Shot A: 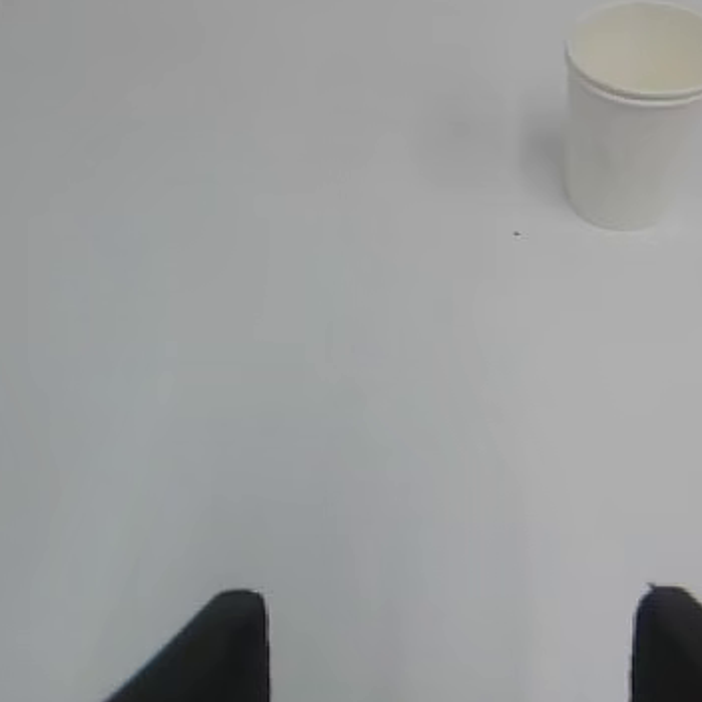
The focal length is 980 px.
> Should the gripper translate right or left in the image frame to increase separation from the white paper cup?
left
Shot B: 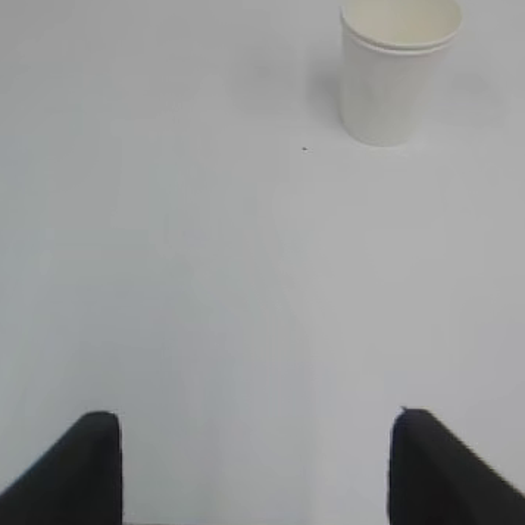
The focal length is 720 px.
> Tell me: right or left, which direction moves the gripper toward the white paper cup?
right
